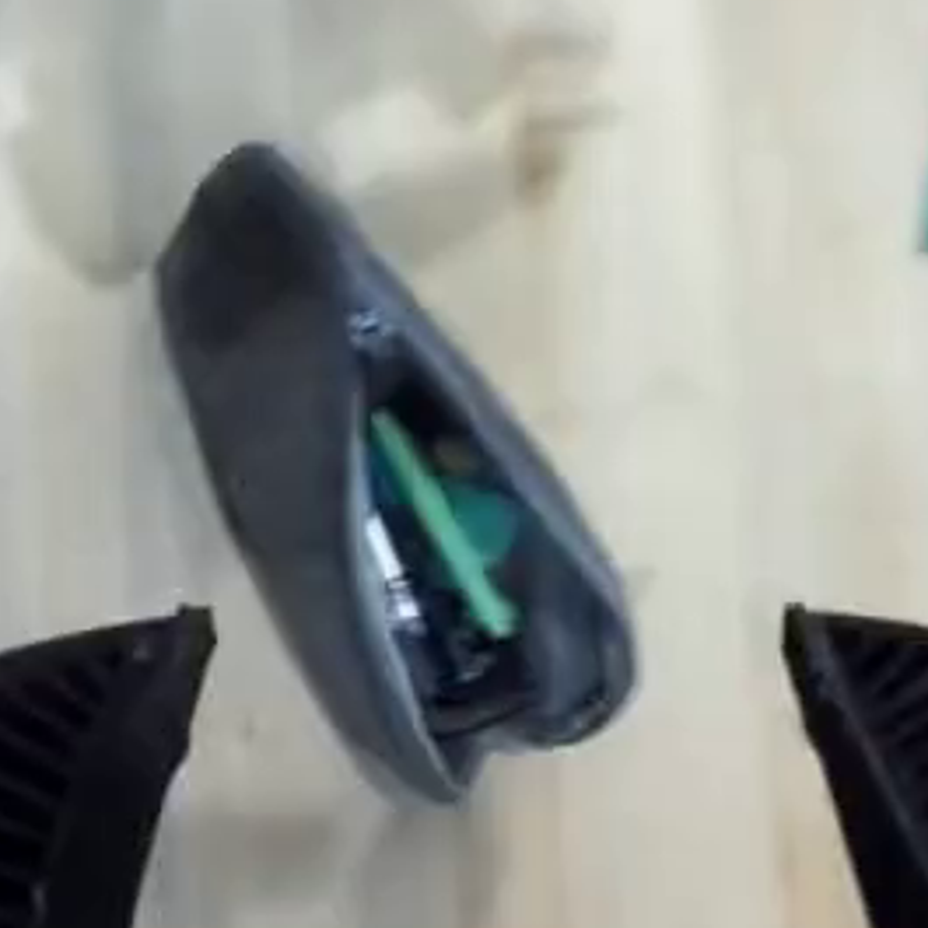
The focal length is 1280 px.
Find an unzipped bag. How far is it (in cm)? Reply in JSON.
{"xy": [267, 320], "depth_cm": 41.6}
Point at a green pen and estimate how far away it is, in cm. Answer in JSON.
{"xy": [453, 527], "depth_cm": 45.9}
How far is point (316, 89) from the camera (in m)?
0.495
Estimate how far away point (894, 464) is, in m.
0.562
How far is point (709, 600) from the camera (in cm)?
52.9
